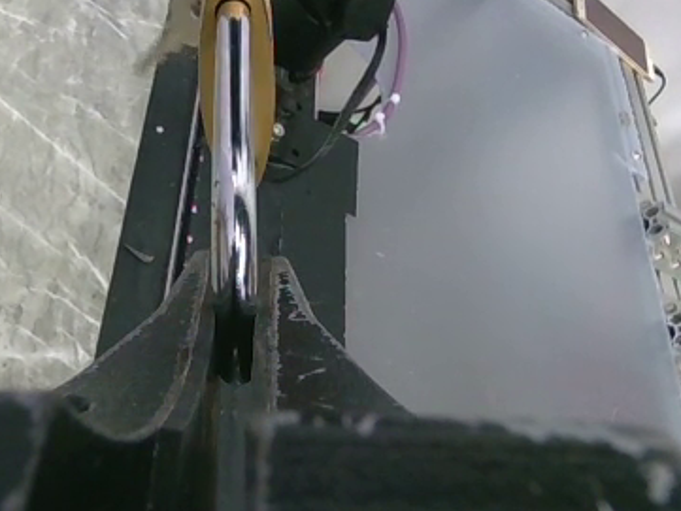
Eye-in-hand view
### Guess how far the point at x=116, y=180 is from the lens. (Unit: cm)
about 41.3 cm

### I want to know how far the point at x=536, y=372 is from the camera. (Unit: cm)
about 58.1 cm

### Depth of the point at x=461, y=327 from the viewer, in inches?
about 21.5 in

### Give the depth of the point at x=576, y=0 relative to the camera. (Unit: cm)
about 90.4 cm

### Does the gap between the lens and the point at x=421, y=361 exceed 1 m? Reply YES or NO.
NO

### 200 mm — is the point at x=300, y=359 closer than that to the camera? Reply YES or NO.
YES

